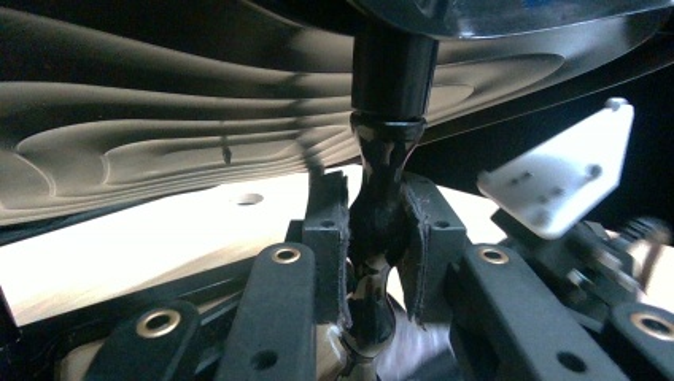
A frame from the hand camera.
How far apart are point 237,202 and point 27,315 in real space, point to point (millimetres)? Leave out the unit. 255
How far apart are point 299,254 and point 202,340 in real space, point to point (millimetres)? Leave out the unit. 24
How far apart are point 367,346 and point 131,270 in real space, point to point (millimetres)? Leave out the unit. 313
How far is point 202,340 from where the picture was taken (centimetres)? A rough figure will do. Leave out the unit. 6
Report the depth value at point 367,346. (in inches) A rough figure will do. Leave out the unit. 4
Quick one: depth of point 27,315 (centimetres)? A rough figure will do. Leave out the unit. 27
